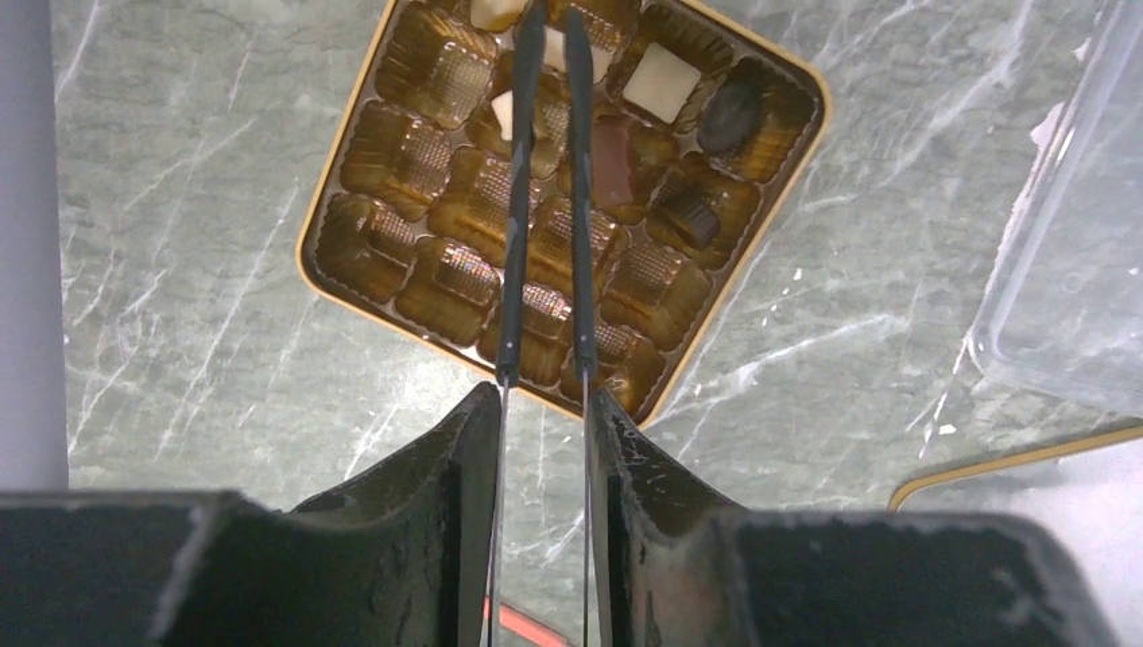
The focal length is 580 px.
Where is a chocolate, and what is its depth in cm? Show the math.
Location: (688, 214)
Edges: (674, 195), (712, 240)
Size in the image = sqrt((712 - 674)**2 + (240 - 195)**2) = 59 px
Physical size ~ 2.7 cm
Distance from the camera = focal length * physical size / size in the image = 580 * 2.7 / 59 = 26.5 cm
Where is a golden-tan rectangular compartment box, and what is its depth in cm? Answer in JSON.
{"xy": [402, 232], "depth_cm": 26.7}
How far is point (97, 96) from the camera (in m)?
0.302
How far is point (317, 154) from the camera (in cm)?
30.4
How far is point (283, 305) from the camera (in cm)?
32.7
